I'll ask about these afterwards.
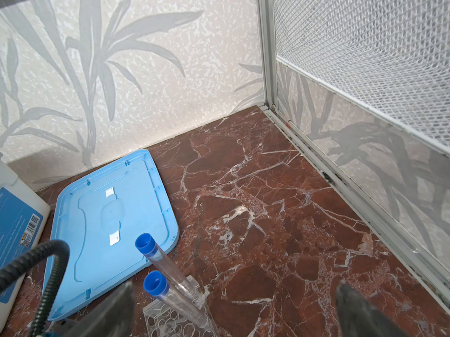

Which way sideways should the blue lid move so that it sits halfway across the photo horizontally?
right
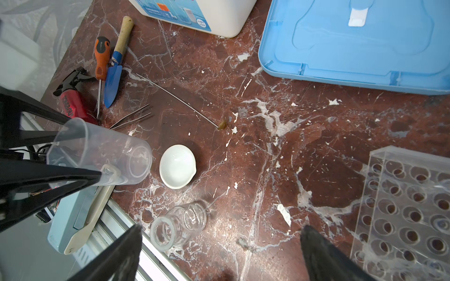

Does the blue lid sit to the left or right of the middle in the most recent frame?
right
